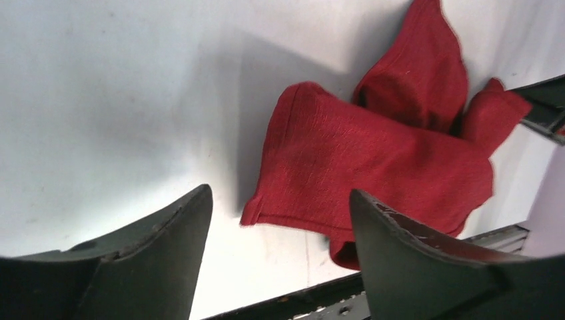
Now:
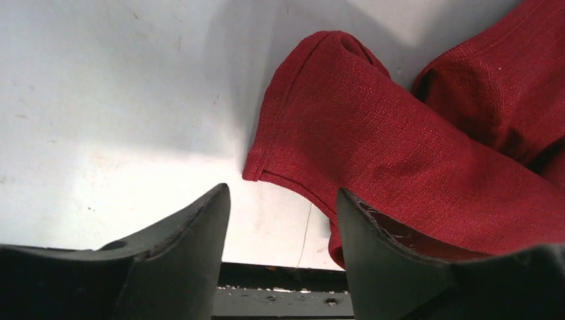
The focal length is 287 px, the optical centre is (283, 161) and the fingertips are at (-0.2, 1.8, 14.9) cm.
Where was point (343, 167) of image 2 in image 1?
[330, 180]
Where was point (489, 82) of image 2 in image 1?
[404, 83]
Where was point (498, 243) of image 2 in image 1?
[454, 197]
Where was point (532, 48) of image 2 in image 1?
[420, 53]
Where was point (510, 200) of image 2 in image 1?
[448, 162]
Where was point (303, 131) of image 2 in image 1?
[292, 166]
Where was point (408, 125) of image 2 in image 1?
[371, 132]
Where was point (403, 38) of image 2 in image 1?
[337, 68]
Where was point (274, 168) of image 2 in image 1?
[268, 210]
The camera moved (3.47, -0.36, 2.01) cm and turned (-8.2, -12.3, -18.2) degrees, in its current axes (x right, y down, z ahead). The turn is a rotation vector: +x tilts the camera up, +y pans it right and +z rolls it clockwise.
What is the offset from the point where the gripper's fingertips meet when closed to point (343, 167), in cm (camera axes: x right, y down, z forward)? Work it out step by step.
Same point in image 1: (330, 180)
Lens distortion: small
With the camera's turn undone = (330, 180) rotated by (8.2, 12.3, 18.2) degrees = (393, 164)
Parallax in x = 393 - 343 = 50 px
Pixels from centre = 393 - 283 = 110 px
Depth = (focal length * move right - pixels from centre * move ahead) / parallax = (287 * 3.47 - 110 * 2.01) / 50 = (995.89 - 221.1) / 50 = 774.79 / 50 = 15.5 cm
Right of the camera = (x - centre x) * depth / focal length = (343 - 283) * 15.5 / 287 = 3.2 cm
Down from the camera = (y - centre y) * depth / focal length = (167 - 161) * 15.5 / 287 = 0.3 cm
Offset = (right, down, depth) - fingertips = (3.2, 0.3, 15.5) - (-0.2, 1.8, 14.9) = (3.4, -1.5, 0.6) cm
Between the fingers? maybe
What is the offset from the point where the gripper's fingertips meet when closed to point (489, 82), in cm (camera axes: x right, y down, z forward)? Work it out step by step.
Same point in image 1: (404, 83)
Lens distortion: small
With the camera's turn undone = (404, 83) rotated by (8.2, 12.3, 18.2) degrees = (522, 84)
Parallax in x = 522 - 489 = 33 px
Pixels from centre = 522 - 283 = 239 px
Depth = (focal length * move right - pixels from centre * move ahead) / parallax = (287 * 3.47 - 239 * 2.01) / 33 = (995.89 - 480.39) / 33 = 515.5 / 33 = 15.6 cm
Right of the camera = (x - centre x) * depth / focal length = (489 - 283) * 15.6 / 287 = 11.2 cm
Down from the camera = (y - centre y) * depth / focal length = (82 - 161) * 15.6 / 287 = -4.3 cm
Offset = (right, down, depth) - fingertips = (11.2, -4.3, 15.6) - (-0.2, 1.8, 14.9) = (11.4, -6.1, 0.7) cm
Between the fingers? no
